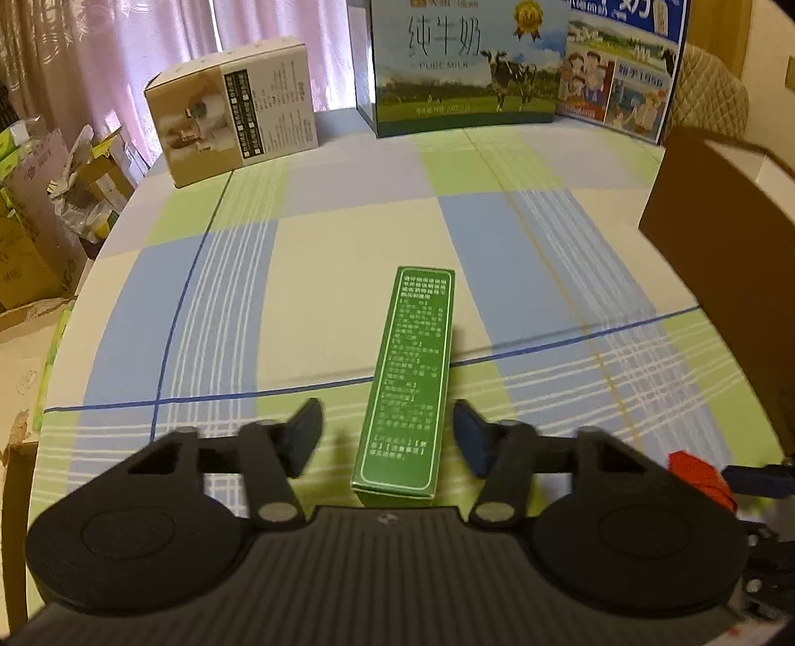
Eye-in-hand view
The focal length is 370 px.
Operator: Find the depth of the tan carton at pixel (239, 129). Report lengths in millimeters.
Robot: 341 mm.
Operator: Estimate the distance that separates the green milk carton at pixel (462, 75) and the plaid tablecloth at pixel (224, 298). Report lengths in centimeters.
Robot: 35.9 cm.
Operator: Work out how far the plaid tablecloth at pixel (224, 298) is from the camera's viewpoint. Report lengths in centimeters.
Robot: 25.0 cm.
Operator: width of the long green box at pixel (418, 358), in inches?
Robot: 1.2 in.
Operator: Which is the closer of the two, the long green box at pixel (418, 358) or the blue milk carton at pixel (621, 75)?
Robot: The long green box.
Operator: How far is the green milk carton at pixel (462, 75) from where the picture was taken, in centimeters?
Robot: 36.5 cm.
